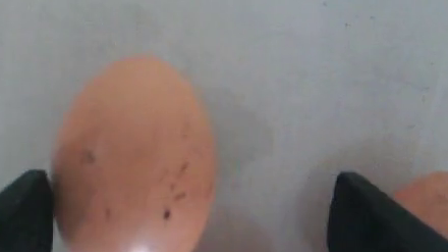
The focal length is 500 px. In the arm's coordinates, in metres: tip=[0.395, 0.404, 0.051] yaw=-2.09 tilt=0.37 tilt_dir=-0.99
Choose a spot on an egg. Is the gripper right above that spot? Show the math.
Egg: at (132, 170)
Where the gripper would land: (193, 202)
Error right in the image: about -0.014 m
Error up in the image: about 0.009 m
Image right, in the arm's axes = (cos(yaw), sin(yaw)) = (cos(-2.09), sin(-2.09)) = (-0.496, -0.868)
Image up, in the arm's axes = (-sin(yaw), cos(yaw)) = (0.868, -0.496)
Move = error right * image right + error up * image up = -0.014 * (-0.496, -0.868) + 0.009 * (0.868, -0.496) = (0.015, 0.008) m
Goal = tip + move = (0.395, 0.404) + (0.015, 0.008) = (0.410, 0.412) m
Length of the move = sqrt(0.015^2 + 0.008^2) = 0.017 m
Lined up (within 0.02 m)? 0.017 < 0.02, so yes
